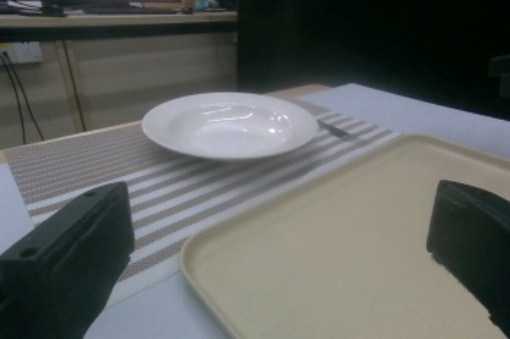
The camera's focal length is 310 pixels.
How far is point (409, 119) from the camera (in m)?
0.513
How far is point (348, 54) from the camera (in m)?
1.127
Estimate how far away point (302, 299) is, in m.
0.202
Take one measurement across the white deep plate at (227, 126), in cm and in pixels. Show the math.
True size ~ 20.8 cm
Edges: (142, 126), (317, 126)
Apparent size = 317 - 142 = 175 px
